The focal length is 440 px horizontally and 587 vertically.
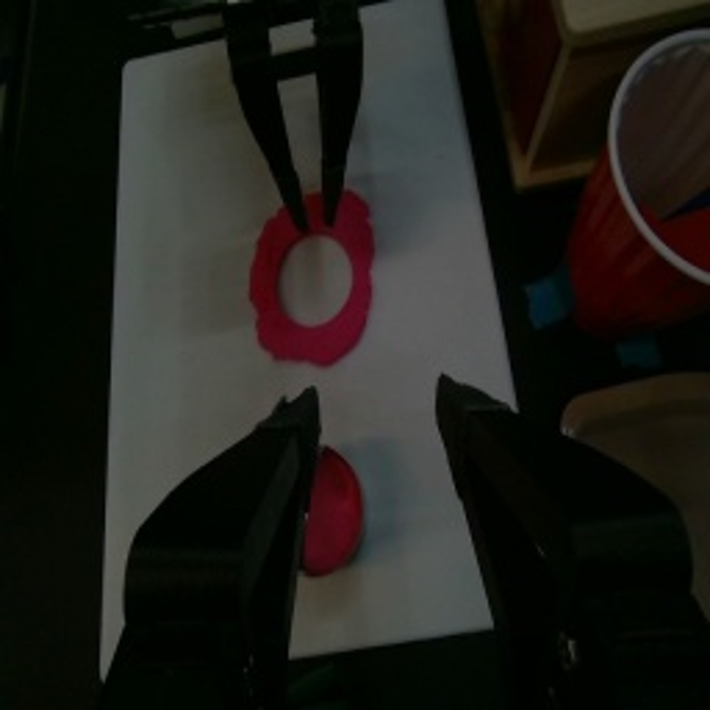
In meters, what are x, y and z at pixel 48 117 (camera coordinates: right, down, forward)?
(-0.254, -0.148, 0.357)

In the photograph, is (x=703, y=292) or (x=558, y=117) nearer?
(x=703, y=292)

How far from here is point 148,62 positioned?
14.10 inches

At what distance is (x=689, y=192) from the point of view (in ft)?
0.808

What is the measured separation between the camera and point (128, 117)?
1.140 ft

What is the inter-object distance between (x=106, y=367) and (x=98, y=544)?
0.292ft

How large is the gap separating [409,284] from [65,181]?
0.913ft

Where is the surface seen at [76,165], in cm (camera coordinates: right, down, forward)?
(-22.2, -11.4, 34.3)

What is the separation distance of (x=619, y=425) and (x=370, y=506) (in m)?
0.155

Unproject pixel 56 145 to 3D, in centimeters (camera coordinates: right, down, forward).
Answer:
(-24.2, -12.8, 34.9)

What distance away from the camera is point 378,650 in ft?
0.809

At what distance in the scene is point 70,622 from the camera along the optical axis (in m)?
0.267

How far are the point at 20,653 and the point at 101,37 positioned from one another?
1.177ft

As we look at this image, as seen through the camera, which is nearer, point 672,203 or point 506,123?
point 672,203

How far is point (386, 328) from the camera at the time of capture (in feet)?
0.938

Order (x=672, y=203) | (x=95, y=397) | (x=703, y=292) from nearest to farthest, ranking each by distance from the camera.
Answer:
(x=703, y=292) < (x=672, y=203) < (x=95, y=397)

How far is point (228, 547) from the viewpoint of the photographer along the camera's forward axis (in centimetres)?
7.1

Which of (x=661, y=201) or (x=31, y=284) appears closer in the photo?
(x=661, y=201)

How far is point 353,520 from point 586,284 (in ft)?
0.537

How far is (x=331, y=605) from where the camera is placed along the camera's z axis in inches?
9.91

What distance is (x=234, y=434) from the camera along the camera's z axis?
11.04 inches

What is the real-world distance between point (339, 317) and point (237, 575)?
0.223 meters

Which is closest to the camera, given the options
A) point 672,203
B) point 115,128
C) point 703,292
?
point 703,292
